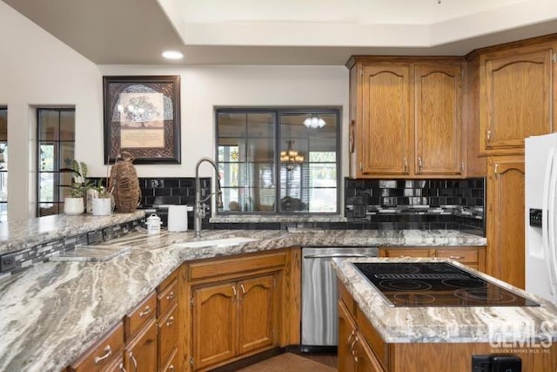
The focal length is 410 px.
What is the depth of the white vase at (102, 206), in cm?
309.0
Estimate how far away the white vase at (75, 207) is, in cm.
309.0
